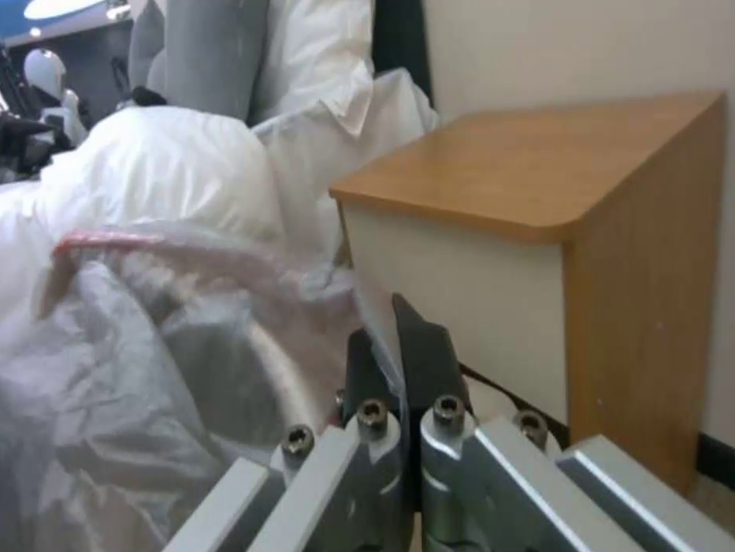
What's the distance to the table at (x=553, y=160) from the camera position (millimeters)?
Roughly 417 mm.
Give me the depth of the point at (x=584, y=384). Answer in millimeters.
Roughly 353 mm.
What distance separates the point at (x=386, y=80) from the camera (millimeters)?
Roughly 766 mm.
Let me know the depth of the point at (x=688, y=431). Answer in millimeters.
Roughly 567 mm.
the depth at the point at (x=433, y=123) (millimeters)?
Roughly 820 mm.
